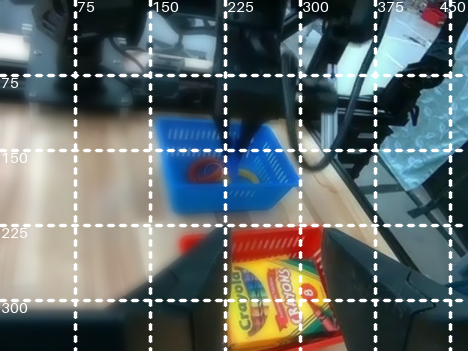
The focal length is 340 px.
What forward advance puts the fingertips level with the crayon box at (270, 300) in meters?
The forward offset of the crayon box at (270, 300) from the gripper's fingertips along the tool axis is 0.143 m.

